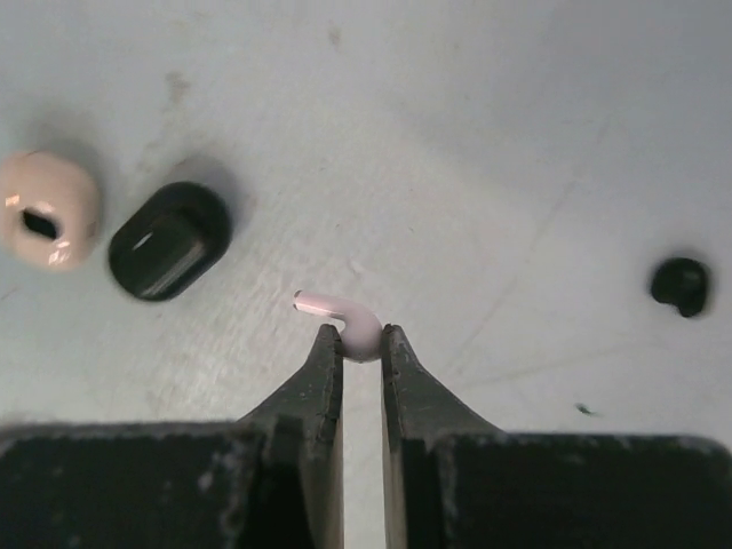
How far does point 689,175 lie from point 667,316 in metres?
0.06

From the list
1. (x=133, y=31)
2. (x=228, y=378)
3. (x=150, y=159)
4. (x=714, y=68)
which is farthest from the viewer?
(x=228, y=378)

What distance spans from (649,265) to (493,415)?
102mm

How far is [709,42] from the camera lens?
0.572ft

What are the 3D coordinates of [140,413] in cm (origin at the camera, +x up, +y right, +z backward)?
(-8.0, -13.1, -28.4)

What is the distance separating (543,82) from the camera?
0.19m

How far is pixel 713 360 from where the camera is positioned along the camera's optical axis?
0.22 meters

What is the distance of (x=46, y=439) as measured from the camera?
3.4 cm

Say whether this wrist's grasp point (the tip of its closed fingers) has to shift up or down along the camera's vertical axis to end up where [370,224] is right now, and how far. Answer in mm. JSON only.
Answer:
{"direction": "up", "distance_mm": 40}

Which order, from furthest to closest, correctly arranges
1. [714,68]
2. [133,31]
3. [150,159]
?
[150,159]
[133,31]
[714,68]

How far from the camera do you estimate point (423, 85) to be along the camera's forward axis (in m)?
0.19

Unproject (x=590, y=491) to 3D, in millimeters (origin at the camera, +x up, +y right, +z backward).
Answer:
(-14, 14, -31)

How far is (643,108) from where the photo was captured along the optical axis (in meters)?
0.18

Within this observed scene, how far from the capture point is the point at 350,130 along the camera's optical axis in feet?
0.67

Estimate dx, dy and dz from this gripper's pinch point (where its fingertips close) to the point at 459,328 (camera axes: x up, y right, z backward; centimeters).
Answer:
(-0.8, 4.4, -8.3)

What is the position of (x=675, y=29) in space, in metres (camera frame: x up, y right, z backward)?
(0.088, 0.111, -0.174)

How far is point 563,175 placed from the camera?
0.654 feet

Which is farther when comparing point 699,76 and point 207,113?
point 207,113

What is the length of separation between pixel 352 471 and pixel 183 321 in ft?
0.41

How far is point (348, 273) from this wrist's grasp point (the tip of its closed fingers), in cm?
8.3

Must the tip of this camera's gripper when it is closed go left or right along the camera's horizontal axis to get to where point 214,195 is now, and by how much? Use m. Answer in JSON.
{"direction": "left", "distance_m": 0.066}

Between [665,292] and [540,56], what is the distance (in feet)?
0.36

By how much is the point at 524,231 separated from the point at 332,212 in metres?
0.08

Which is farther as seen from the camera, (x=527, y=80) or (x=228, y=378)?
(x=228, y=378)

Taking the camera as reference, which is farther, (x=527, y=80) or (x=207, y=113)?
(x=207, y=113)

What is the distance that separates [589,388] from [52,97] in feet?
0.93

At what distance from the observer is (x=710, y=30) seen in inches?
6.80
